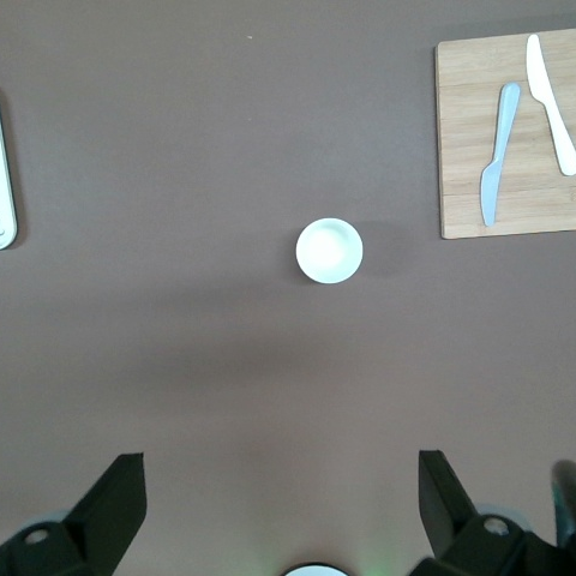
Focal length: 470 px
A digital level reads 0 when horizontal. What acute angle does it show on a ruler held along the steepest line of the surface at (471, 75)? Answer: about 2°
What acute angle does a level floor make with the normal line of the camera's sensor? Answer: about 79°
